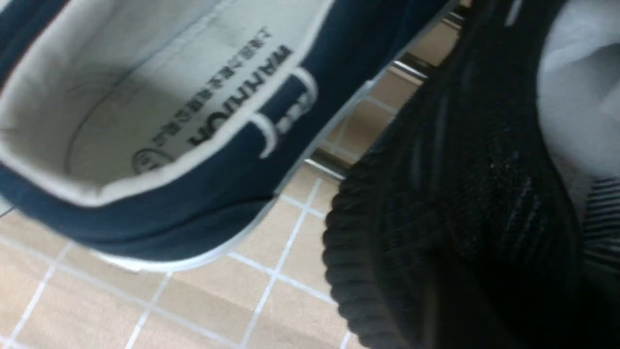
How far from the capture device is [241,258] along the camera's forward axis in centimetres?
21.8

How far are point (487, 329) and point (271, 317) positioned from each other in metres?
0.149

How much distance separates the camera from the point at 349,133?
0.807 feet

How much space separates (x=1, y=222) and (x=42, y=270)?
2.9cm

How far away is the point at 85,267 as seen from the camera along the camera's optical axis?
0.661 feet

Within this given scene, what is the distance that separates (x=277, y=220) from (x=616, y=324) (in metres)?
0.159

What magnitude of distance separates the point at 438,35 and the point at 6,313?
26.6 centimetres

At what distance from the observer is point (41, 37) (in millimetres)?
90

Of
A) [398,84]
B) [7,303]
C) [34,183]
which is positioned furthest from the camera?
[398,84]

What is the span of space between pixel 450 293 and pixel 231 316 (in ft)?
0.461

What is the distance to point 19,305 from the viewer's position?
0.630ft

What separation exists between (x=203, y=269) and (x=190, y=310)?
0.020 meters

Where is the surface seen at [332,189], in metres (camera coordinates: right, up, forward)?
(0.012, -0.006, 0.237)

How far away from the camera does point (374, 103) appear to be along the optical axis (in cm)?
25.4

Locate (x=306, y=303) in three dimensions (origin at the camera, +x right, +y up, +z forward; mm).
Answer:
(-2, -63, 218)

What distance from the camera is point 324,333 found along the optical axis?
216 mm

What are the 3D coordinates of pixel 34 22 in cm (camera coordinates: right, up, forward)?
(-5.7, 3.2, 9.1)

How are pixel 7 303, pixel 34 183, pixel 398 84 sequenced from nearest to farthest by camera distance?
pixel 34 183 → pixel 7 303 → pixel 398 84

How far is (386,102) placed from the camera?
256 millimetres

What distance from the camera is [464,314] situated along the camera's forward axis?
84mm

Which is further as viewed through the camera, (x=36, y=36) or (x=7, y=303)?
(x=7, y=303)

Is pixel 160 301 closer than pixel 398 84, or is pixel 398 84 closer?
pixel 160 301
